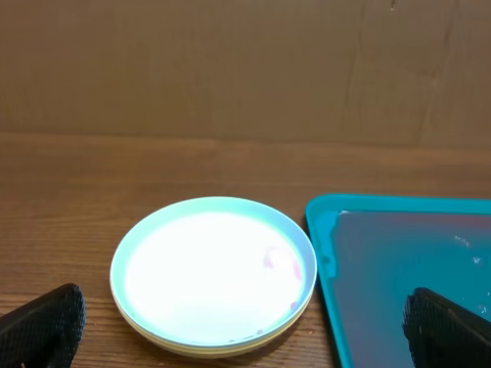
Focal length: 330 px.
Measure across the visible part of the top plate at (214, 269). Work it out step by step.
Actual size ≈ 18.1 cm
Edges: (110, 272), (315, 272)
Size in the image = 315 − 110 = 205 px
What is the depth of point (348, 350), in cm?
25.8
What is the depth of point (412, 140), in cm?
62.4
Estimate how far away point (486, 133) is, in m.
0.61
